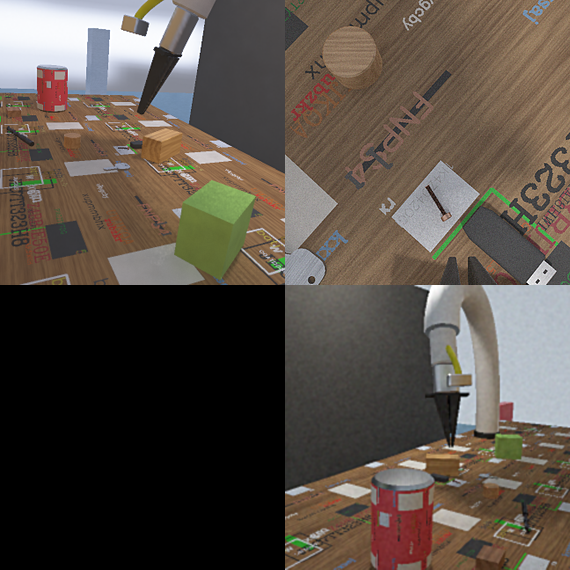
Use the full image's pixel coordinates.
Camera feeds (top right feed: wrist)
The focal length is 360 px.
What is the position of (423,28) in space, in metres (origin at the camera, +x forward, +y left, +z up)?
(0.211, 0.003, 0.068)

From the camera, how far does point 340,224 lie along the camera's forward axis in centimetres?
19.4

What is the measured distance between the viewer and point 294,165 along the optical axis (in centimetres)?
20.1

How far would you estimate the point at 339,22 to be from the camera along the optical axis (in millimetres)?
214

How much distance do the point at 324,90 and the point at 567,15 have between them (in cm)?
14.8

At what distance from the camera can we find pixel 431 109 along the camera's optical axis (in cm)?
20.3

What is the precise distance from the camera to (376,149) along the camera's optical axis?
20.0cm

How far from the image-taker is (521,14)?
0.688 ft

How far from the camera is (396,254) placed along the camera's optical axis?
0.625ft

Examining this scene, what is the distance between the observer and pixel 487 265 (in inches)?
7.39

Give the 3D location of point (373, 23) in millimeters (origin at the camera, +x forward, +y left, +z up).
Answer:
(213, 33, 72)

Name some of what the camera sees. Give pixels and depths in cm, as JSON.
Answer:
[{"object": "key", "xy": [294, 262], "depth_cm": 18.9}, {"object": "bolt", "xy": [439, 207], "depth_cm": 19.0}, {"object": "plug", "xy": [508, 247], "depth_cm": 17.9}, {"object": "cylinder", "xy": [353, 57], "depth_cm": 18.7}]
